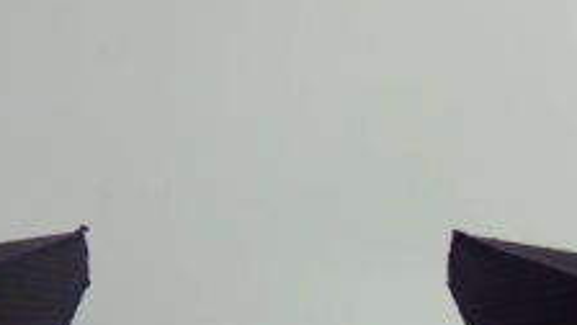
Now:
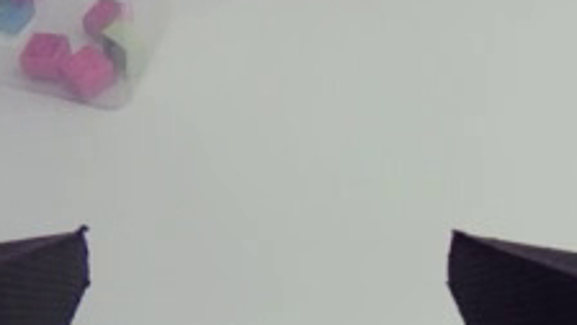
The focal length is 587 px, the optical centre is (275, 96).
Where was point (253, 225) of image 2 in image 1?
[196, 1]
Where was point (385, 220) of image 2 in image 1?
out of view
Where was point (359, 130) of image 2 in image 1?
out of view
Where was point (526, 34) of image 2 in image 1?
out of view
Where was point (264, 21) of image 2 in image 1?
out of view
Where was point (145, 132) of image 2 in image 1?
out of view
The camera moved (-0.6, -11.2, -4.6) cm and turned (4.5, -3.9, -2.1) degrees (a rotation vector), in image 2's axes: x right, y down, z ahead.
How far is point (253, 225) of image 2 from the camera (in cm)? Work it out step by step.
In image 1: (196, 1)
Lens distortion: small
With the camera's turn undone = (196, 1) rotated by (-4.5, 3.9, 2.1) degrees = (240, 46)
Parallax in y = 46 - 225 = -179 px
Pixels from centre = 46 - 96 = -50 px
Depth = (focal length * move down - pixels from centre * move ahead) / parallax = (587 * (-11.2) - (-50) * (-4.6)) / (-179) = (-6574.4 - 230) / (-179) = -6804.4 / (-179) = 38.0 cm
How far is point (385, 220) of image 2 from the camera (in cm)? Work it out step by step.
In image 1: out of view, so can't triangulate
Estimated depth ~ 38.4 cm
